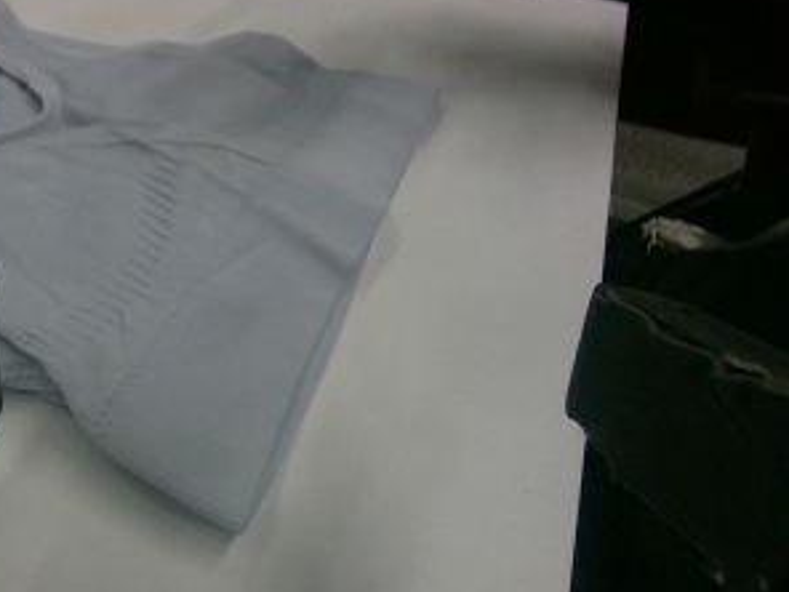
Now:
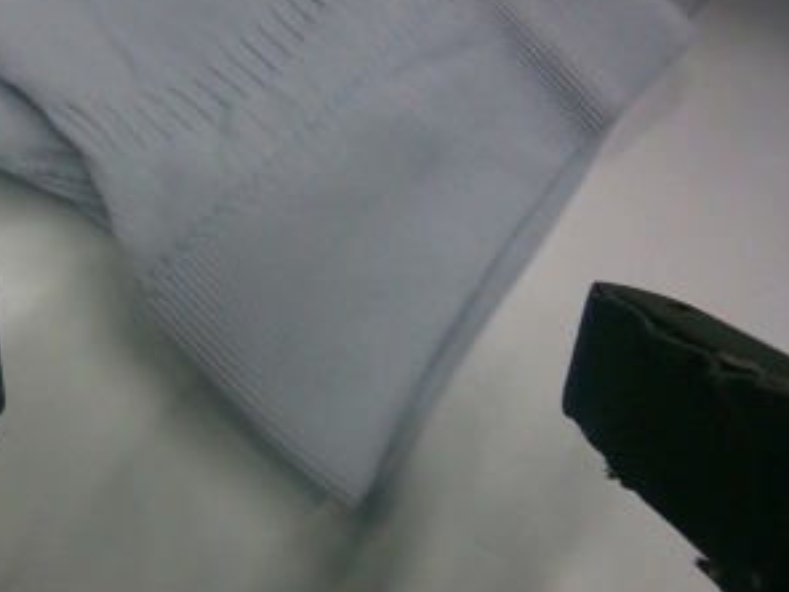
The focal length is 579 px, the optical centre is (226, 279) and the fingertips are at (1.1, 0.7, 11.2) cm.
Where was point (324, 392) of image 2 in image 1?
[212, 469]
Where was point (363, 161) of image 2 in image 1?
[209, 327]
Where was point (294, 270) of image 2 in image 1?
[180, 402]
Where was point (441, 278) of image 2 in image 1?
[272, 385]
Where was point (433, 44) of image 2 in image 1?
[237, 246]
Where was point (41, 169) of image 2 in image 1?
[11, 375]
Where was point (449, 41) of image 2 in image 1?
[246, 242]
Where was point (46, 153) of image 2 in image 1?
[13, 365]
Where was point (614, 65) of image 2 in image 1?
[346, 236]
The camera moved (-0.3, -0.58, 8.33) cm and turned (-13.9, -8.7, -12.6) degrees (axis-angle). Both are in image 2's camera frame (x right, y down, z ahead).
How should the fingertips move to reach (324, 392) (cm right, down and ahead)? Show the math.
In image 1: (212, 469)
Lens distortion: small
Corrected for the turn = (212, 469) rotated by (13.9, 8.7, 12.6) degrees = (274, 326)
Parallax in y = 326 - 392 = -66 px
Pixels from centre = 326 - 279 = 47 px
Depth = (focal length * move down - pixels from centre * move ahead) / parallax = (579 * (-0.58) - 47 * 8.33) / (-66) = (-335.82 - 391.51) / (-66) = -727.33 / (-66) = 11.0 cm
Right of the camera = (x - centre x) * depth / focal length = (324 - 226) * 11.0 / 579 = 1.9 cm
Down from the camera = (y - centre y) * depth / focal length = (392 - 279) * 11.0 / 579 = 2.1 cm
Offset = (right, down, depth) - fingertips = (1.9, 2.1, 11.0) - (1.1, 0.7, 11.2) = (0.8, 1.4, -0.2) cm
Between the fingers? maybe
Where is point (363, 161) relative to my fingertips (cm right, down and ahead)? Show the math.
In image 1: (209, 327)
Lens distortion: small
Corrected for the turn = (209, 327) rotated by (13.9, 8.7, 12.6) degrees = (303, 191)
Parallax in x = 303 - 363 = -60 px
Pixels from centre = 303 - 226 = 77 px
Depth = (focal length * move right - pixels from centre * move ahead) / parallax = (579 * (-0.3) - 77 * 8.33) / (-60) = (-173.7 - 641.41) / (-60) = -815.11 / (-60) = 13.6 cm
Right of the camera = (x - centre x) * depth / focal length = (363 - 226) * 13.6 / 579 = 3.2 cm
Down from the camera = (y - centre y) * depth / focal length = (161 - 279) * 13.6 / 579 = -2.8 cm
Offset = (right, down, depth) - fingertips = (3.2, -2.8, 13.6) - (1.1, 0.7, 11.2) = (2.1, -3.5, 2.4) cm
Between the fingers? no
